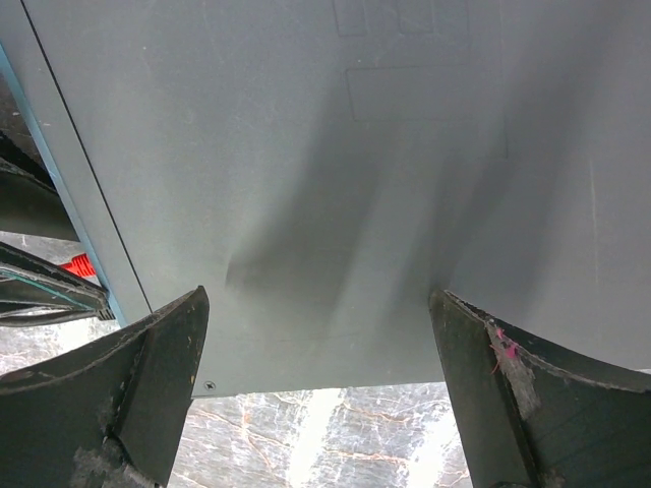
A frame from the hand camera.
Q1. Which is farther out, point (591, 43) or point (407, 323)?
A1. It would be point (407, 323).

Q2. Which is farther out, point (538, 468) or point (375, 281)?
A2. It would be point (375, 281).

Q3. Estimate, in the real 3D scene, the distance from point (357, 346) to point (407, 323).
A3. My estimate is 2.3 cm.

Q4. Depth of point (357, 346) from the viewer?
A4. Approximately 16.6 cm.

